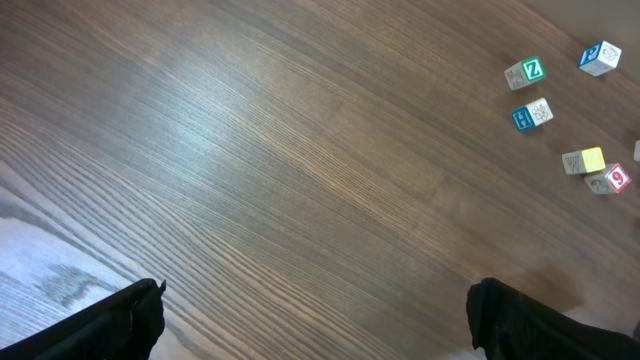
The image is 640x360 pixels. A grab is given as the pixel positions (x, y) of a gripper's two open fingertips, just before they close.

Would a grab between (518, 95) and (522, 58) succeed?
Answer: Yes

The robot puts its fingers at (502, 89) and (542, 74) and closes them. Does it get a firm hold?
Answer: Yes

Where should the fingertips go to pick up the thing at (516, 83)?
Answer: [[514, 55], [533, 95]]

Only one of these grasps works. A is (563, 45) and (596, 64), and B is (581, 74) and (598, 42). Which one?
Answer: B

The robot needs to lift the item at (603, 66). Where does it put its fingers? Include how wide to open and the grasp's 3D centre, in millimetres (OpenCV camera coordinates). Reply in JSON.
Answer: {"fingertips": [[579, 42], [606, 82]], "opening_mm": 71, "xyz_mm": [398, -174, 470]}

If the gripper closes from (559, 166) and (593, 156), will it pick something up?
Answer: Yes

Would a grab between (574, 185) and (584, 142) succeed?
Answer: Yes

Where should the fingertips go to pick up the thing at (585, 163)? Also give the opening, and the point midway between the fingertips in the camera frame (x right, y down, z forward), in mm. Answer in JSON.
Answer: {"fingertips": [[561, 181], [592, 143]], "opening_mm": 78, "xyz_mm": [356, -26, 447]}

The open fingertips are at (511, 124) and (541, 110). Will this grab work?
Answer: Yes

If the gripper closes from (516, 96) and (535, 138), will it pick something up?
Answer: Yes

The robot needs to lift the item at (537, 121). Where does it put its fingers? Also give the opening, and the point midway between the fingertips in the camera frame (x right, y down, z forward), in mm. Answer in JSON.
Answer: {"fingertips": [[501, 109], [551, 124]], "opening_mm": 78, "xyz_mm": [283, -88, 444]}

